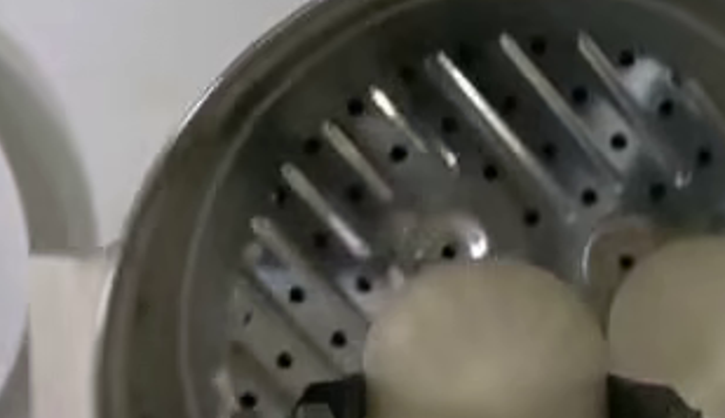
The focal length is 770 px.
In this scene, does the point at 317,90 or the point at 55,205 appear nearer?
the point at 317,90

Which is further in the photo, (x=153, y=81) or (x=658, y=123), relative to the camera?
(x=153, y=81)

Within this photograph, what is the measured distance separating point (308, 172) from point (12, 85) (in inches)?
9.51

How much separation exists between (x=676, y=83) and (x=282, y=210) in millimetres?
165

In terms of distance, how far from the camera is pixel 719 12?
25.9 centimetres

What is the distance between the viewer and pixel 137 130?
0.461 metres

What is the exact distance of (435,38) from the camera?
296 millimetres

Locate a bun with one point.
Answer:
[484, 360]

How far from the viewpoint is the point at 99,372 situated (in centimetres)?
25.2

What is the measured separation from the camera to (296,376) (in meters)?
0.323

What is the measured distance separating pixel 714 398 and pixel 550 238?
86 mm

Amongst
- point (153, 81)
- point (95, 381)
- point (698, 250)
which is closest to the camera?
point (95, 381)

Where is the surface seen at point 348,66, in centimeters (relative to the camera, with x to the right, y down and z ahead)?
(-0.4, -5.4, 29.6)

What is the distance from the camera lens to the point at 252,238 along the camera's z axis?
0.314 meters

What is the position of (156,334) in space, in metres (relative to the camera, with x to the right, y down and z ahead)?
(-0.074, 0.046, 0.288)

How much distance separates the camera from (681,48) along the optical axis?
11.40 inches

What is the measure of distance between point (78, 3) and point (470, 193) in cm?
27.4

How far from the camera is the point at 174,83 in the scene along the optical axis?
1.496 feet
